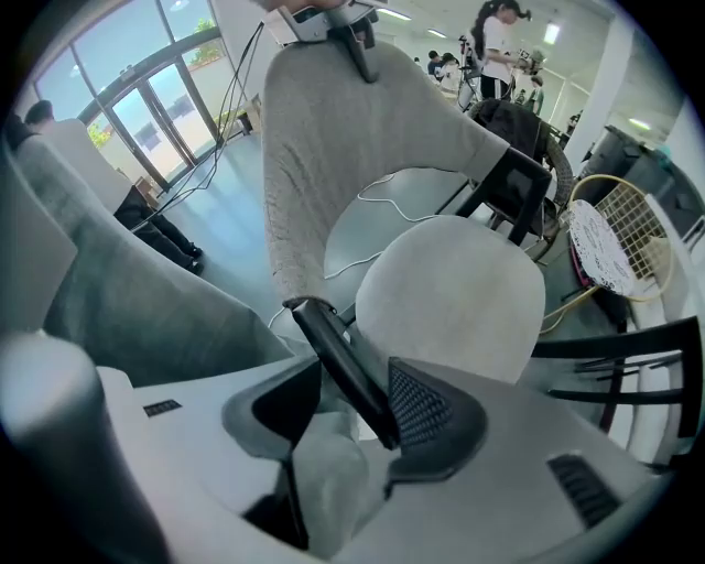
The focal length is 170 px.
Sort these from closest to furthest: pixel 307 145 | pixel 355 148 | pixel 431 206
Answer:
pixel 307 145 < pixel 355 148 < pixel 431 206

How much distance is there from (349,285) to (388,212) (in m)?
0.531

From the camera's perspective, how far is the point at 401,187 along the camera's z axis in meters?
1.069

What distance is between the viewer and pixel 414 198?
1007mm

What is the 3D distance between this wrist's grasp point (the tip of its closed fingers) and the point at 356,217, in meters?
0.974

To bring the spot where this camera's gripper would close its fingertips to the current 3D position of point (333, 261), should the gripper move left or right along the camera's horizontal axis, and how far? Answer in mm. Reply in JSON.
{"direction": "left", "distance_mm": 99}

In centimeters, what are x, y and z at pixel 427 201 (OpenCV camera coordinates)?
(49.3, -50.8, 98.8)

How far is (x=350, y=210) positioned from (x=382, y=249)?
1.177 ft

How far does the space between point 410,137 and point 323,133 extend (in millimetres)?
172

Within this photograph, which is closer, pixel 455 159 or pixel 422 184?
pixel 455 159

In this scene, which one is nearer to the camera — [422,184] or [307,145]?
[307,145]

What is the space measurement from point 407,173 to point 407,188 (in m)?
0.215

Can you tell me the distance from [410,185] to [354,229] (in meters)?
0.574

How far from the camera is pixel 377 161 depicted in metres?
0.261

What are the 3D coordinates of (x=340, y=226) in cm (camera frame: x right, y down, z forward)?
(-7.4, -30.7, 96.5)

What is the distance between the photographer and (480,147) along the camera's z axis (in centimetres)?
25.0

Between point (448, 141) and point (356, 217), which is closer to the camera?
point (448, 141)

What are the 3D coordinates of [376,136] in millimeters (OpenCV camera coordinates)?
(38, -236, 226)

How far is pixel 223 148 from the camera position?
2523 millimetres

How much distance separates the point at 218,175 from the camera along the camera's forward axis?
1.931 meters

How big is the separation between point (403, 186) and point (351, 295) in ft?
2.861

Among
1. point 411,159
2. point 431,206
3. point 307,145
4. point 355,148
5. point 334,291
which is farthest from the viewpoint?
point 431,206

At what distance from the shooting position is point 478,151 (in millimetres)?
260

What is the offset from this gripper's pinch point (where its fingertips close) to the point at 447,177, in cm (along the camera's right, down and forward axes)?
(75.1, -84.0, 98.3)

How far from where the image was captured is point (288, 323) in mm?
832

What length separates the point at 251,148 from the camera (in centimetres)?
220.8
